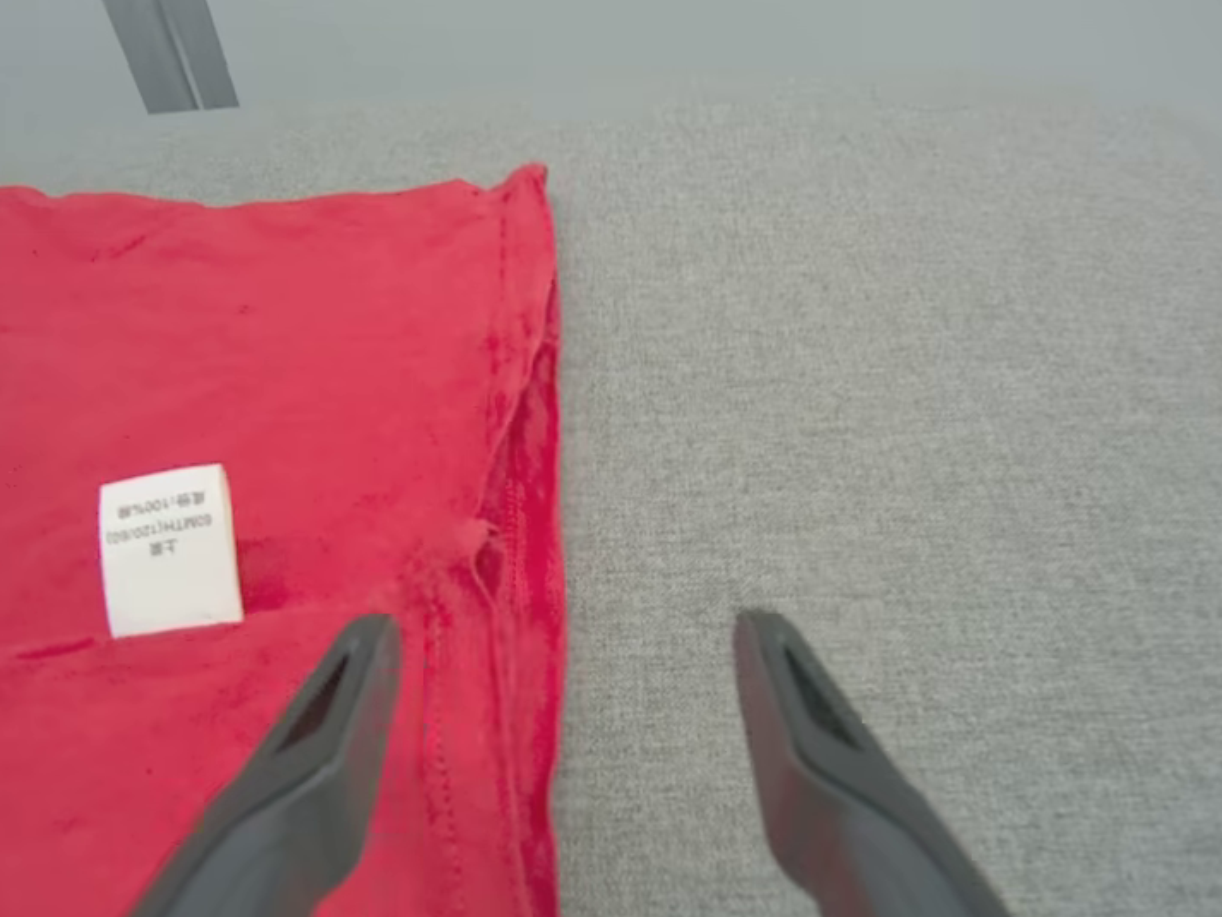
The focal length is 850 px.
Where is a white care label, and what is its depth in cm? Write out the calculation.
Position in the image: (163, 509)
Edges: (157, 473), (177, 627)
Size in the image = sqrt((177 - 157)**2 + (627 - 473)**2) = 155 px
Actual size ~ 3.2 cm
Depth = focal length * actual size / size in the image = 850 * 3.2 / 155 = 17.5 cm
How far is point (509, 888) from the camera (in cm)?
14.2
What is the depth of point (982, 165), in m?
0.299
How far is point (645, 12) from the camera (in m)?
0.625
